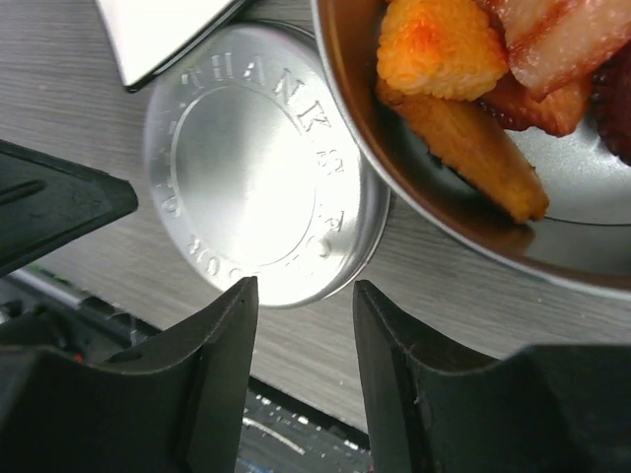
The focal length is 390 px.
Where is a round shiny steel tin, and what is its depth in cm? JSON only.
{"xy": [266, 191], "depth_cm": 17.1}
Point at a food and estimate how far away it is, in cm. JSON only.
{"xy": [456, 130], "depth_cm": 10.6}
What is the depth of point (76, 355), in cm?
32.4
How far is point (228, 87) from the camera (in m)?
0.17
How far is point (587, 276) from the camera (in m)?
0.09
